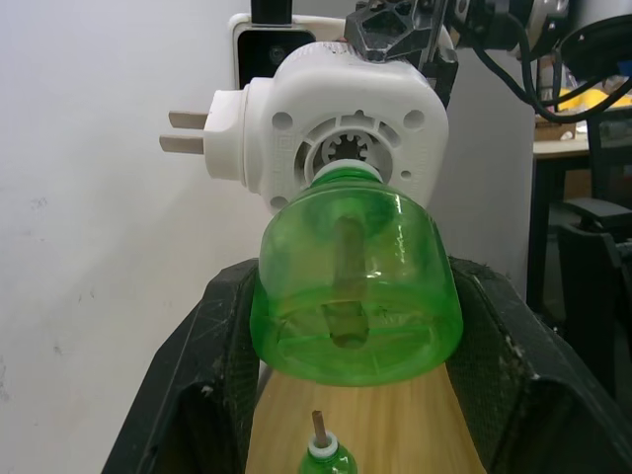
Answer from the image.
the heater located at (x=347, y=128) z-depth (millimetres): 108
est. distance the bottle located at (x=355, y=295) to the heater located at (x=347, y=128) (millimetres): 57
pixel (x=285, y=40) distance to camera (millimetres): 187
